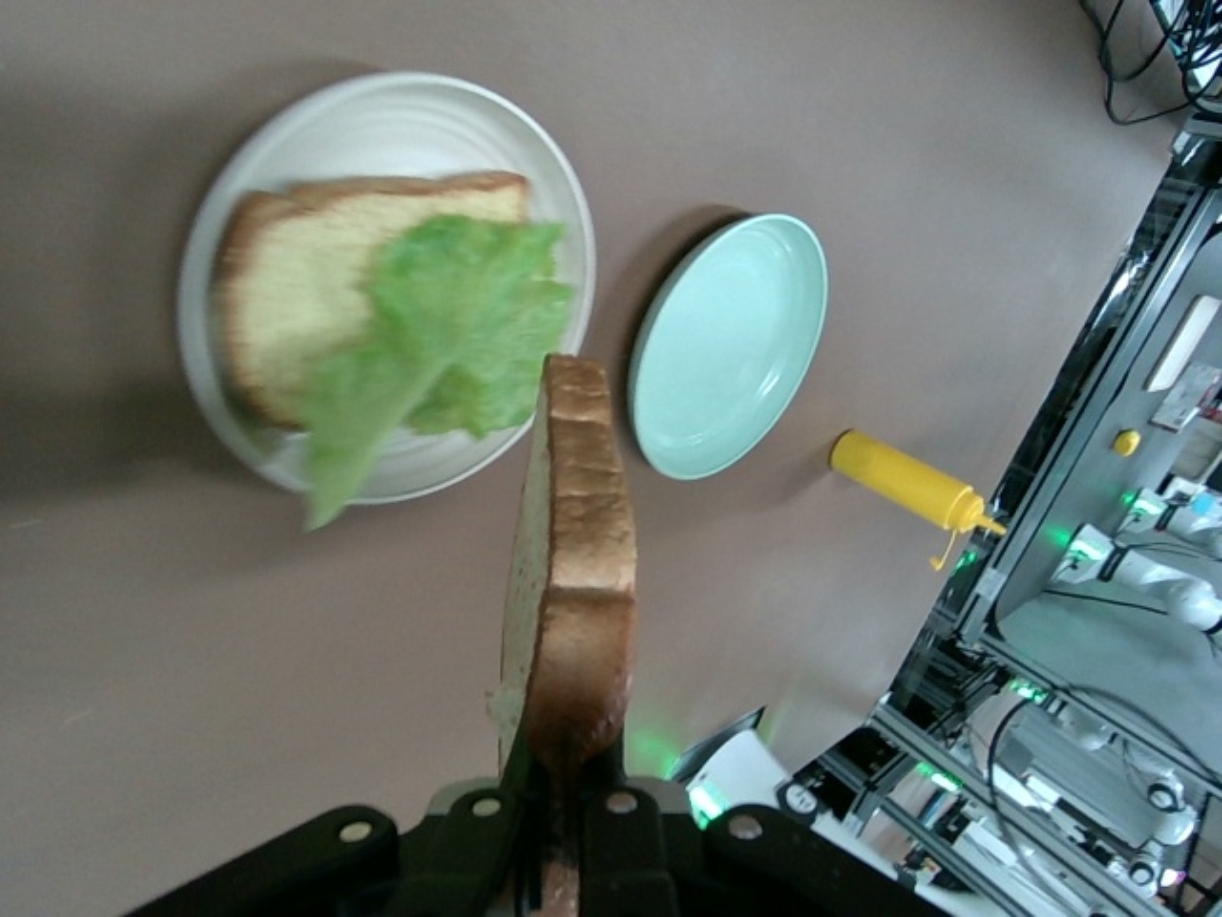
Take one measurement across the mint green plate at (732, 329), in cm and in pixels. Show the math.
True size ≈ 19.6 cm
Opposite edges: (661, 473), (790, 216)
Apparent size = √((790 - 661)² + (473 - 216)²) = 288 px
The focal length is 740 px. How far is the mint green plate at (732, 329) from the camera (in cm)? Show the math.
Depth = focal length · true size / apparent size = 740 · 19.6 / 288 = 50.4 cm
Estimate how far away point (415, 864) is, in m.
0.102
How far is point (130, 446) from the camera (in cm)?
30.4
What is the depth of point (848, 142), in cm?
54.1
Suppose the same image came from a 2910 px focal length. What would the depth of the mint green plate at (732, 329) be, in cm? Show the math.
Depth = focal length · true size / apparent size = 2910 · 19.6 / 288 = 198.0 cm
